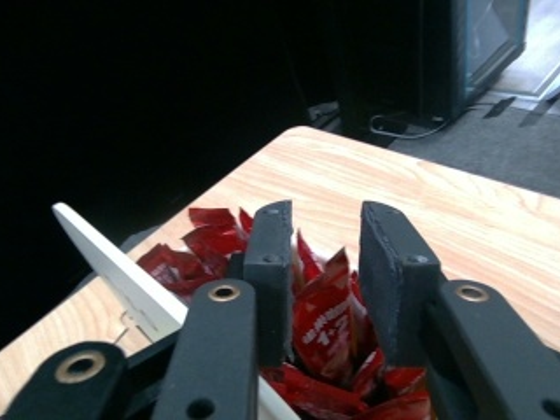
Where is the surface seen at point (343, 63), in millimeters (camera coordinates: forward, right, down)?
(1388, 236, -538)

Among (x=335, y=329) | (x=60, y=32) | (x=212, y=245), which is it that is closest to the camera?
(x=335, y=329)

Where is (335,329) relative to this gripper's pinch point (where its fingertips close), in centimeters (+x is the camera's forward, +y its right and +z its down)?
(2.1, 0.6, 3.6)

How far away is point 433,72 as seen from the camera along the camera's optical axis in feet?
4.272

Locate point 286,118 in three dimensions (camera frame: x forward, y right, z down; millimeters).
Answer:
(1419, 24, -343)

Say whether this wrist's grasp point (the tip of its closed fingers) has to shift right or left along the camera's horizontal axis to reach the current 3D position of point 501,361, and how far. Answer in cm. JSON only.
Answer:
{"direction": "right", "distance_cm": 1.8}

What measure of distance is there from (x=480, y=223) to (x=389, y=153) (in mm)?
145

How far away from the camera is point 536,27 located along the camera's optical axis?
5.941 feet

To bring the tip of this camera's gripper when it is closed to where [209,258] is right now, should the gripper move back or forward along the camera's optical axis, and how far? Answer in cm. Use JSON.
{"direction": "forward", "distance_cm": 6.7}

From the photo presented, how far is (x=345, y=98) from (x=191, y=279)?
142.5cm

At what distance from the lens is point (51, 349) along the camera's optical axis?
387mm

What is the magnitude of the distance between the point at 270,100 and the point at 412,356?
1.334m

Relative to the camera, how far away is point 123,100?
1.024 m

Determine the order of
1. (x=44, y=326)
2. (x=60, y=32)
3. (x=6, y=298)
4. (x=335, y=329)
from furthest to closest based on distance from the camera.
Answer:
(x=6, y=298)
(x=60, y=32)
(x=44, y=326)
(x=335, y=329)

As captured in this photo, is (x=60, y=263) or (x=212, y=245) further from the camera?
(x=60, y=263)

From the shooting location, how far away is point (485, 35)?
1463 millimetres

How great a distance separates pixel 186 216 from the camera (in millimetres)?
481

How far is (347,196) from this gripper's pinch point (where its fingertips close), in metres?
0.304

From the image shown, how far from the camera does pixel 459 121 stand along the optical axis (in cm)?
146.1

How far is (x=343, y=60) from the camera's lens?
1.380 metres

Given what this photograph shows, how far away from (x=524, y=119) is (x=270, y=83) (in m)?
0.934

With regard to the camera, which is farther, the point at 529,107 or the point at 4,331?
the point at 529,107

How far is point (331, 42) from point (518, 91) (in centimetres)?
79.7

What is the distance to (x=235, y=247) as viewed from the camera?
6.99 inches

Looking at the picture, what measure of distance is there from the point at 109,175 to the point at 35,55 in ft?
1.090

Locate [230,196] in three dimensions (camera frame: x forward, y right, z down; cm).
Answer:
(47.7, -6.2, -1.6)
